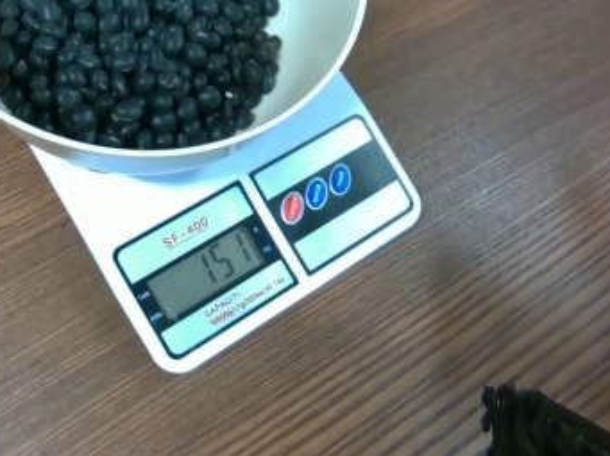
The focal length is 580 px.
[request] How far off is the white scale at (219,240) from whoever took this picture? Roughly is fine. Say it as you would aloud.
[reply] twenty-seven centimetres
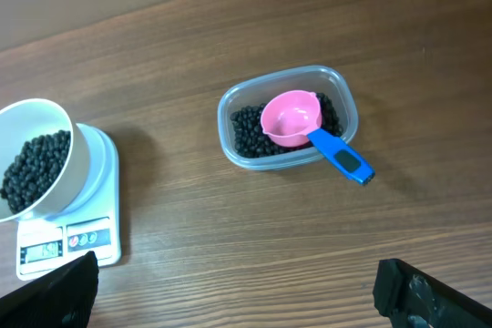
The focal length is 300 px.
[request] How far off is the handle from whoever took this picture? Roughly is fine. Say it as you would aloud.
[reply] twenty-nine centimetres
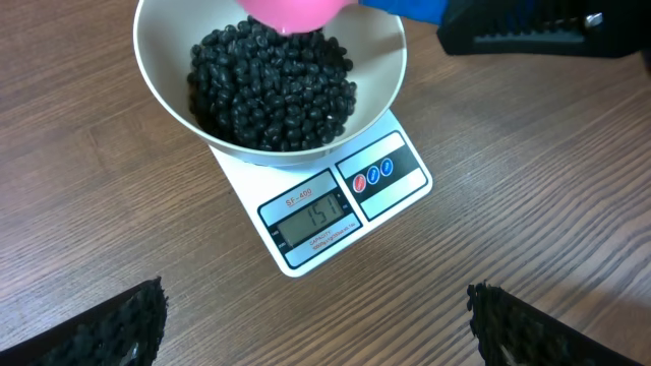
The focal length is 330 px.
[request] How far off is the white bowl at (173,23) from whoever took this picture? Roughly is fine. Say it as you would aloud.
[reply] twenty-three centimetres
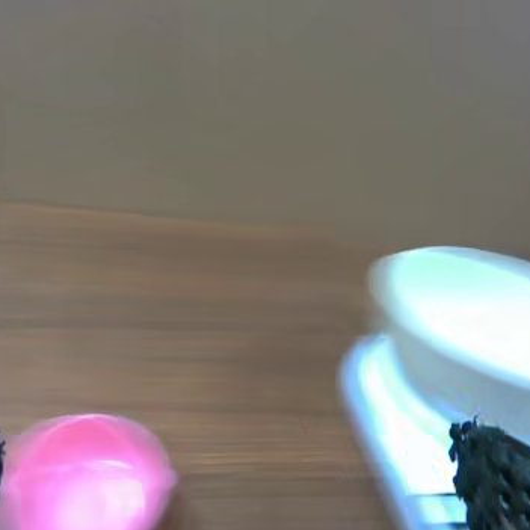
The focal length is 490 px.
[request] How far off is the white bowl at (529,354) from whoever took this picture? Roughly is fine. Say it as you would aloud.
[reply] thirty-eight centimetres
